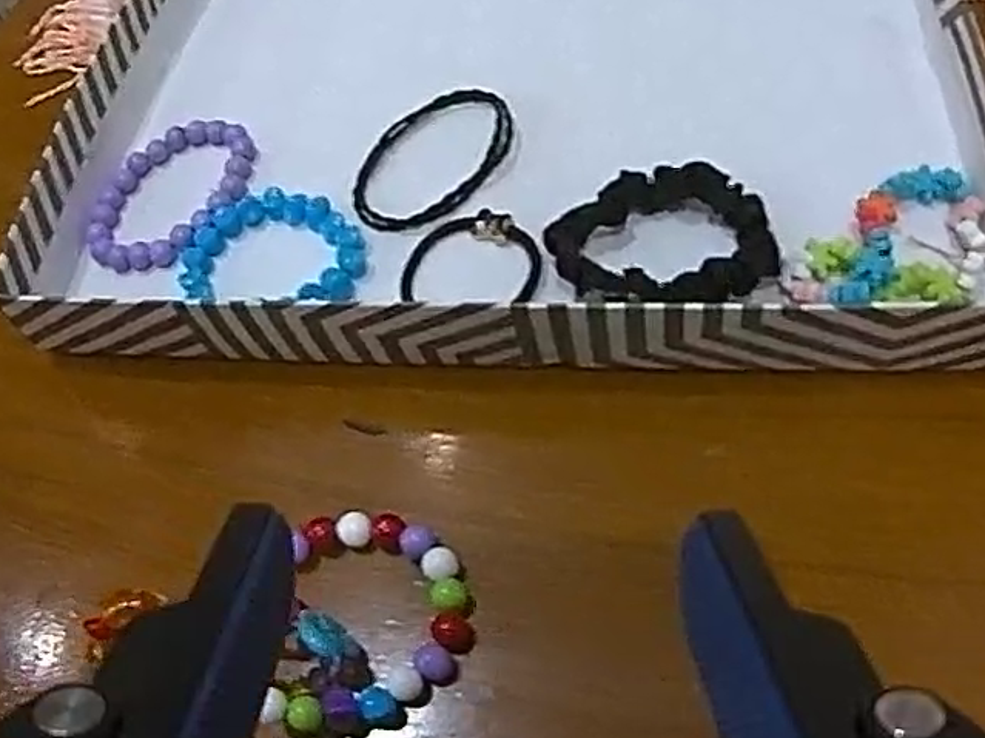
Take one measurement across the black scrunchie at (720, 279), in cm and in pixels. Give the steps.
Real span ~ 7.1 cm
Edge pixels: (543, 239), (771, 228)
Apparent span = sqrt((771 - 543)**2 + (239 - 228)**2) = 228 px
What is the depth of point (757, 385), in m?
0.264
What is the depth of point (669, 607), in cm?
23.0
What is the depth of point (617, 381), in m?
0.274
